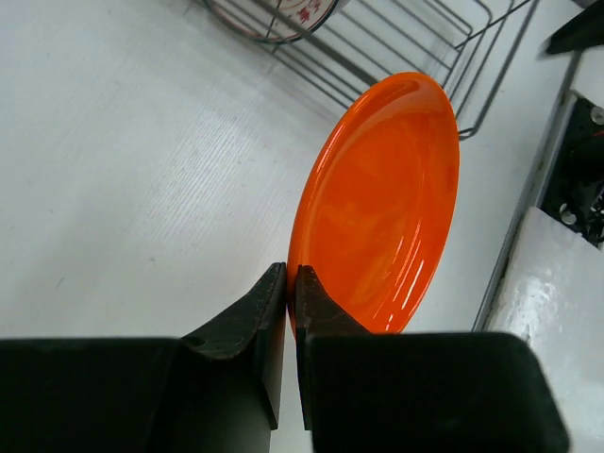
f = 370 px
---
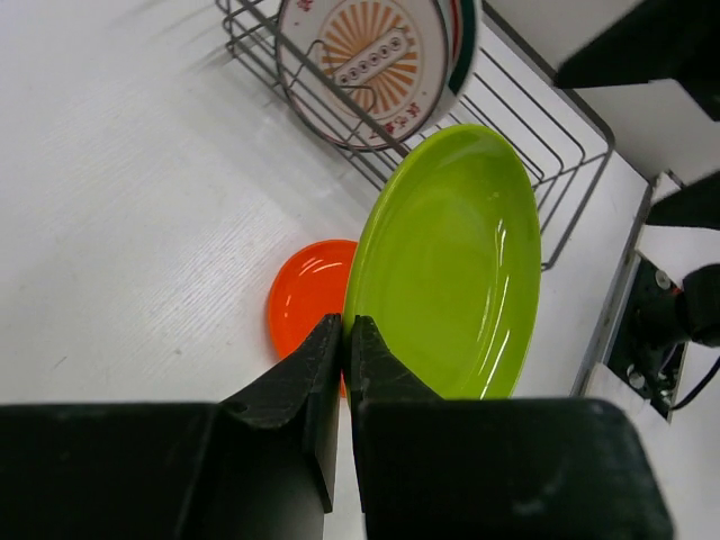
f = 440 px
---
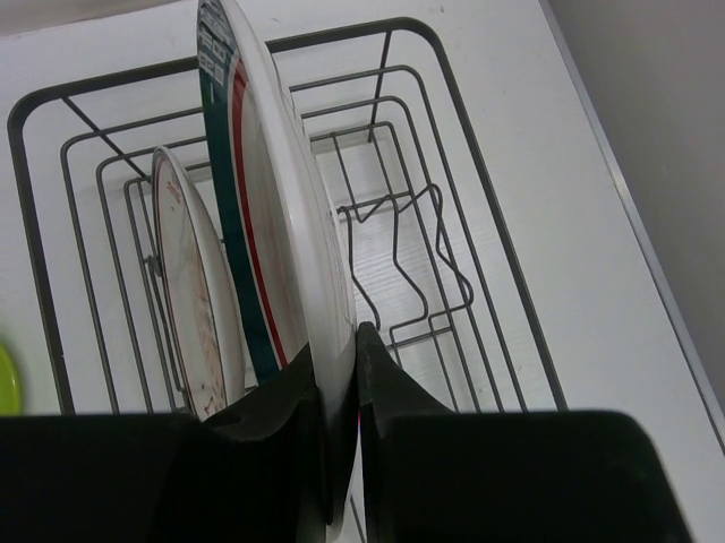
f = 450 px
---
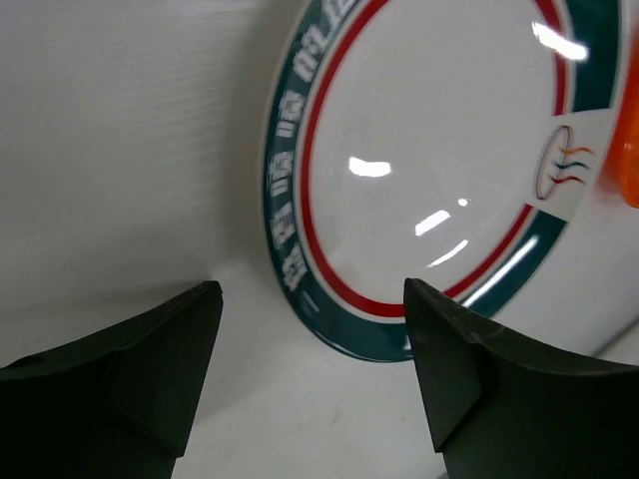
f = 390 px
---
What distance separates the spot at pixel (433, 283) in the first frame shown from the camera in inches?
17.4
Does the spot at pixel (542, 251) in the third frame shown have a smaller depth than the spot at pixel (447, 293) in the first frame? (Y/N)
Y
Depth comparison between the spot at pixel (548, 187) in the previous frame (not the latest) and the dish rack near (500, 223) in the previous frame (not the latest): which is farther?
spot at pixel (548, 187) in the previous frame (not the latest)
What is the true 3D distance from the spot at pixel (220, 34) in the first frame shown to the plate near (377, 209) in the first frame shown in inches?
13.3
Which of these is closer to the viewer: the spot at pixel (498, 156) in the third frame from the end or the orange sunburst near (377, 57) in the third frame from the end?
spot at pixel (498, 156) in the third frame from the end
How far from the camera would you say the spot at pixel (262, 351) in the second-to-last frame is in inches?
7.1
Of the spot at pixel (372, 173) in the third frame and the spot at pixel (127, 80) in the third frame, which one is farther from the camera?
spot at pixel (372, 173) in the third frame
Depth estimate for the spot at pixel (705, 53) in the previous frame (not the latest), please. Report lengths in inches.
13.0
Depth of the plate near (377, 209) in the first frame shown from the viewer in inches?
7.1
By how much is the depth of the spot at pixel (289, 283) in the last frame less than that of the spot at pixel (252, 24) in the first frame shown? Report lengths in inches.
10.3
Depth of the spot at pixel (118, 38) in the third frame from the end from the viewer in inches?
16.7
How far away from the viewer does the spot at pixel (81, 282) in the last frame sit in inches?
4.9
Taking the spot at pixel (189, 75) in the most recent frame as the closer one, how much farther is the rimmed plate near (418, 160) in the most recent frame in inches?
2.3
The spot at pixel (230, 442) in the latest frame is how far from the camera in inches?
7.4
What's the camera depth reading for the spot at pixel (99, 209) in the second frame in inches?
14.6
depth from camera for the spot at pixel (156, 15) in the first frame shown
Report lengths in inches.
15.5
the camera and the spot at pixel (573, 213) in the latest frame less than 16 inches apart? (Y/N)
Y
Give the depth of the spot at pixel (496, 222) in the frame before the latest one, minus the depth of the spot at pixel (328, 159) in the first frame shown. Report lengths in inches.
5.5
